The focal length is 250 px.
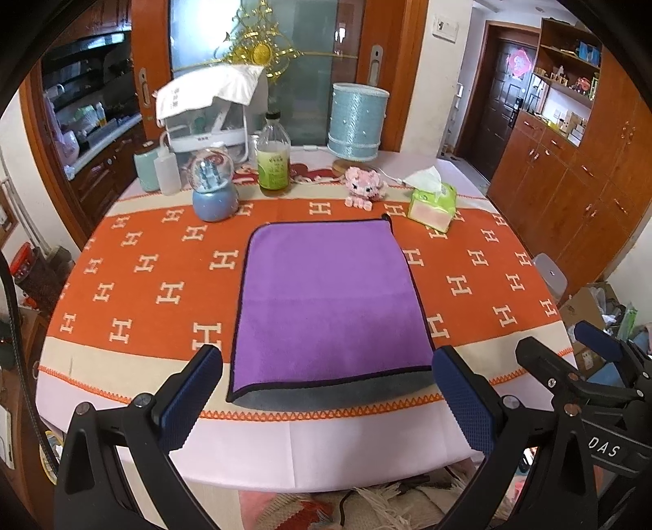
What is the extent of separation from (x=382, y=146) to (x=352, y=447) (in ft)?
2.85

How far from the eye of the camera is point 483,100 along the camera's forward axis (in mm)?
2086

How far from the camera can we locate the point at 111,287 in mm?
360

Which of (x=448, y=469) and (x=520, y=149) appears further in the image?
(x=520, y=149)

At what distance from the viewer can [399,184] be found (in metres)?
0.63

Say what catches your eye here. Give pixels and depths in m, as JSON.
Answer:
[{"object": "purple towel", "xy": [330, 298], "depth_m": 0.384}, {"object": "snow globe", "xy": [214, 188], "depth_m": 0.438}, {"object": "pink toy pig", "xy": [365, 186], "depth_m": 0.505}, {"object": "bottle", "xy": [274, 157], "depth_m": 0.466}, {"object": "blue cylindrical lamp", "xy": [357, 122], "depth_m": 0.496}, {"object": "green tissue pack", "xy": [433, 204], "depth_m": 0.483}]

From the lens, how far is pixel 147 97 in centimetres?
52.5

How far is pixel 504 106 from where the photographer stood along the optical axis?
1.82 m

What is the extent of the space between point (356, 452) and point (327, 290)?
242 mm

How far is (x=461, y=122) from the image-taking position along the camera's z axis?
2.41 metres

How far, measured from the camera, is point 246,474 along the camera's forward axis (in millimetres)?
219

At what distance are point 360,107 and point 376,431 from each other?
60.9 centimetres

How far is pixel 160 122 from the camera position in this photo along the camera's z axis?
500 mm

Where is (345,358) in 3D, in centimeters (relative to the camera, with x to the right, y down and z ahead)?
(2.9, 11.0, 32.6)

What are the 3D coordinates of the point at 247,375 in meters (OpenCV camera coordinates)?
(-0.100, 0.129, 0.298)

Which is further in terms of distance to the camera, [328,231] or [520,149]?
[520,149]

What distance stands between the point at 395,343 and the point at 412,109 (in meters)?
0.76
